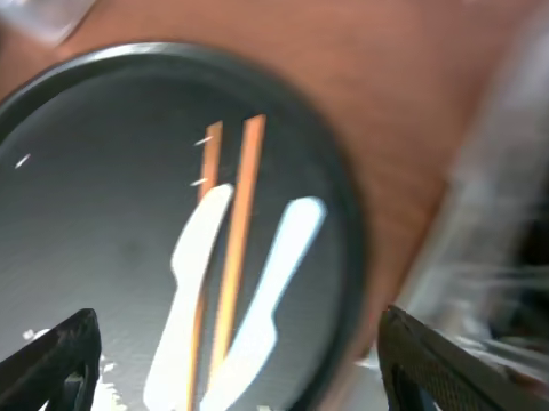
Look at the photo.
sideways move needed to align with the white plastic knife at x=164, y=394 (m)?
left 0.055 metres
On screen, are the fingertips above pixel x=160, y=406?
yes
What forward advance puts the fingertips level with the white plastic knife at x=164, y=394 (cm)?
11.8 centimetres
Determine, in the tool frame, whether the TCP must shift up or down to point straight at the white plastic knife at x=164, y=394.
down
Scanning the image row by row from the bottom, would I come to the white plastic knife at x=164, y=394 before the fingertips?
yes
